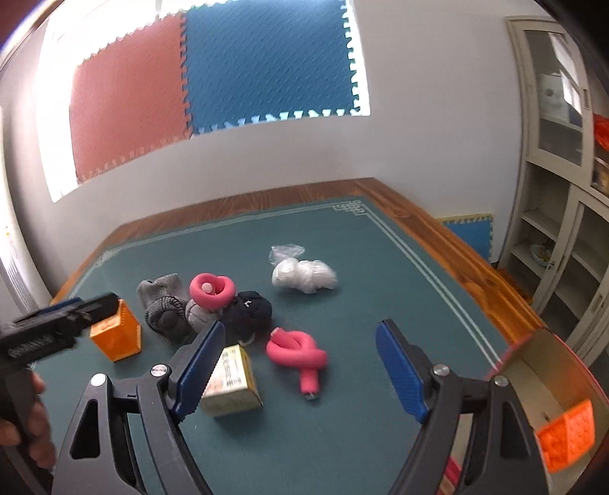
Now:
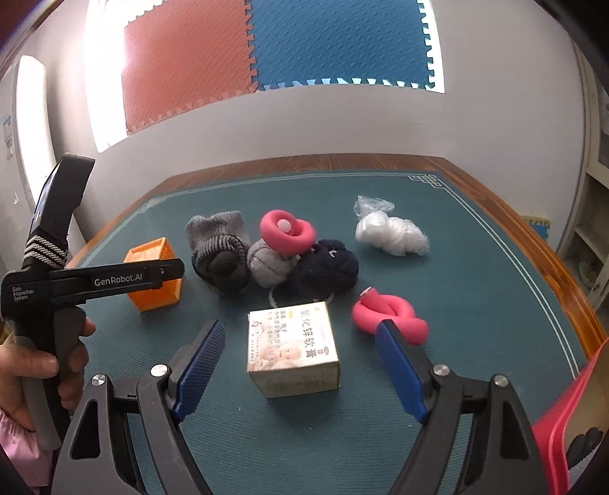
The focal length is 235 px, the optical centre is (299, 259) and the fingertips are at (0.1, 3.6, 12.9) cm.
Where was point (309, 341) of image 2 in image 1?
[228, 375]
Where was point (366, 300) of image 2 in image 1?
[275, 338]
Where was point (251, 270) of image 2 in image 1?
[189, 323]
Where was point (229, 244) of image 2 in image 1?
[170, 304]
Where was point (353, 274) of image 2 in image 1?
[267, 317]
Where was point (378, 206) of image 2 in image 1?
[290, 252]
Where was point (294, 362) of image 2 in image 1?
[219, 390]
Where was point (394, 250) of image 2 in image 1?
[305, 289]
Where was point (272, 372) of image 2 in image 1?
[207, 398]
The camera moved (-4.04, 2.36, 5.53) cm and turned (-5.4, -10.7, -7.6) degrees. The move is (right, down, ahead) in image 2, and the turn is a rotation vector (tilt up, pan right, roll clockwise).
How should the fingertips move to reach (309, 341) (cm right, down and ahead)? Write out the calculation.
Same point in image 1: (228, 375)
Lens distortion: too large to triangulate
Estimated depth ≈ 12.6 cm
Right of the camera ≈ 0.6 cm
Down from the camera ≈ 4.6 cm
From the fingertips = (right, down, depth) - fingertips = (0.6, 4.6, 12.6) - (0.1, 3.6, 12.9) = (0.5, 1.0, -0.3) cm
Would closing now pinch that exact spot? yes
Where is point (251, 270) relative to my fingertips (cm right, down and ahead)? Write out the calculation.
Same point in image 1: (189, 323)
Lens distortion: too large to triangulate
Estimated depth ≈ 19.6 cm
Right of the camera = (x - centre x) · depth / focal length = (251 - 299) · 19.6 / 235 = -4.0 cm
Down from the camera = (y - centre y) · depth / focal length = (270 - 259) · 19.6 / 235 = 0.9 cm
From the fingertips = (right, down, depth) - fingertips = (-4.0, 0.9, 19.6) - (0.1, 3.6, 12.9) = (-4.1, -2.7, 6.7) cm
Would closing now pinch that exact spot? no
